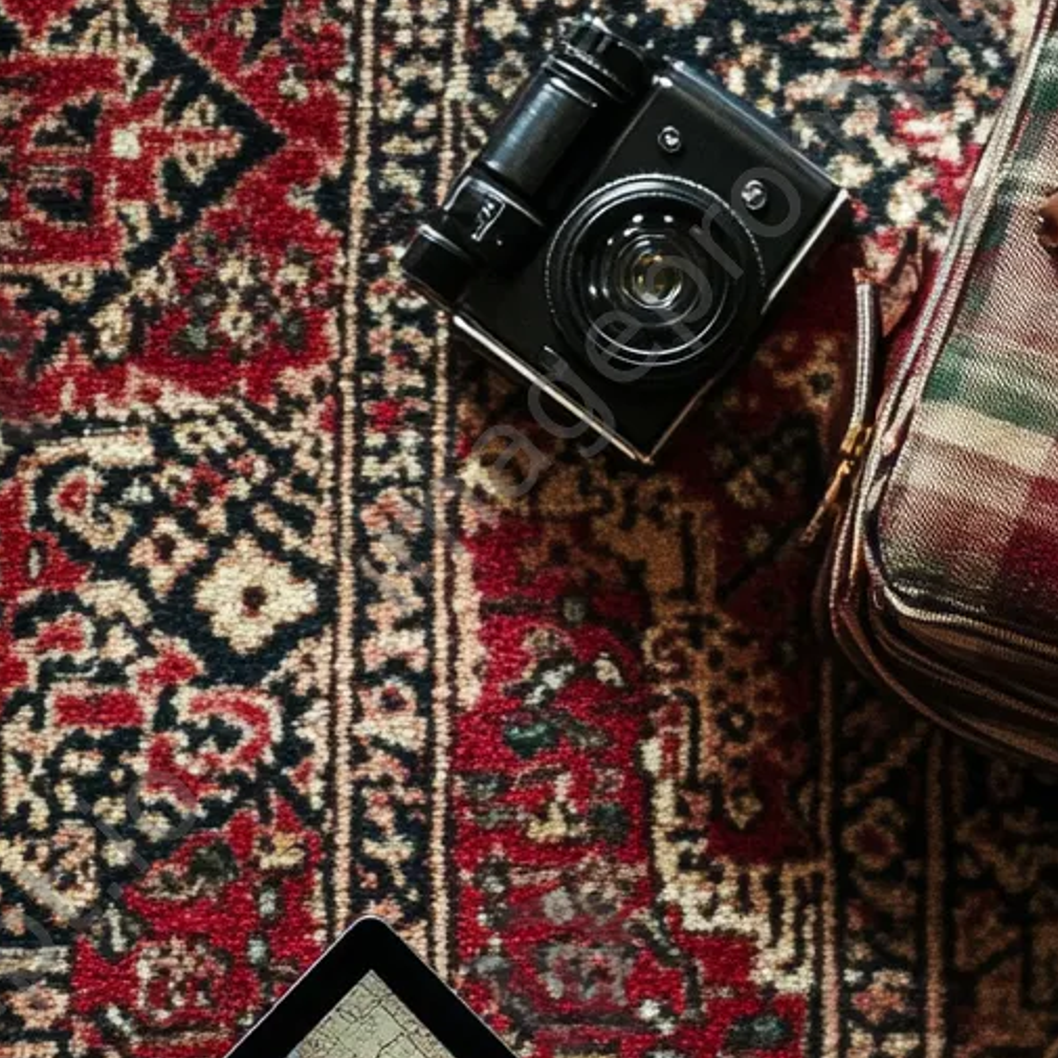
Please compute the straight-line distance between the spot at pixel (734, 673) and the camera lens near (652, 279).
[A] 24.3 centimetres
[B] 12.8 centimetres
[B] 12.8 centimetres

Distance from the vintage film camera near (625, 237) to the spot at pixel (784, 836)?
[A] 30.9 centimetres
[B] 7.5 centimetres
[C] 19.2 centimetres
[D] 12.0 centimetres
[C] 19.2 centimetres

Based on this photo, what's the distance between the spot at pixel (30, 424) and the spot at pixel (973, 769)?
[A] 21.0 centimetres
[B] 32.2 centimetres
[B] 32.2 centimetres

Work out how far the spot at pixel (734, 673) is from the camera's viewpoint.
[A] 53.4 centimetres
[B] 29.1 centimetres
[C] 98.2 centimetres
[C] 98.2 centimetres

